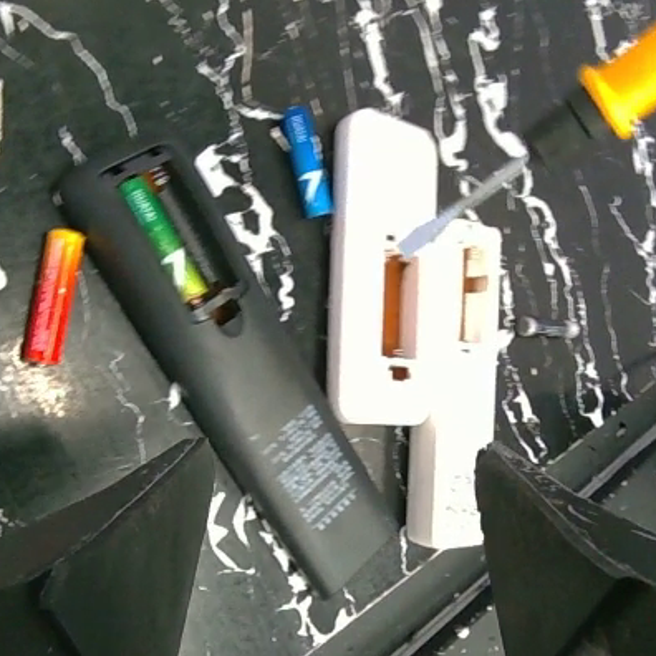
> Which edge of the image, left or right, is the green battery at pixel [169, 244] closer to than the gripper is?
left
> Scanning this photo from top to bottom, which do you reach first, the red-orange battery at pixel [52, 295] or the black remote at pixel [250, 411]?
the red-orange battery
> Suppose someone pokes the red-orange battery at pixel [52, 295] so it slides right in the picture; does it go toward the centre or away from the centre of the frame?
toward the centre
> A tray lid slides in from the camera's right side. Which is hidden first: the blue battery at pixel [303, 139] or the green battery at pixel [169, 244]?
the blue battery
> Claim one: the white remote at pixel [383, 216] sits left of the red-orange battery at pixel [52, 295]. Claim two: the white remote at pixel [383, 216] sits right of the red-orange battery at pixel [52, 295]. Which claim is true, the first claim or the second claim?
the second claim
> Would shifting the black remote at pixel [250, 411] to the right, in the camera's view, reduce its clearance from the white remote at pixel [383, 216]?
yes
